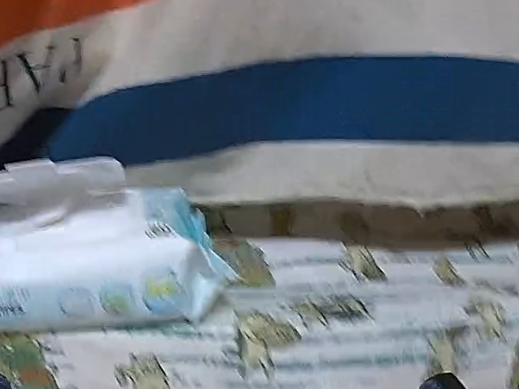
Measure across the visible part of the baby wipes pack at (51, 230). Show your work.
True span ≈ 9.9 cm
Endpoints: (48, 161), (57, 329)
Apparent span = √((57 - 48)² + (329 - 161)²) = 168 px
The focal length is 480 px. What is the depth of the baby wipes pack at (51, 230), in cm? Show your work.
Distance from the camera = focal length × true span / apparent span = 480 × 9.9 / 168 = 28.3 cm
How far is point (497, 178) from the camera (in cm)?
32.0
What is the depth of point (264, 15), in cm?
29.1
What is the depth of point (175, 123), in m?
0.320
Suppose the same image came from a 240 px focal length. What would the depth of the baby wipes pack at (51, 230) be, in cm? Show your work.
Distance from the camera = focal length × true span / apparent span = 240 × 9.9 / 168 = 14.1 cm
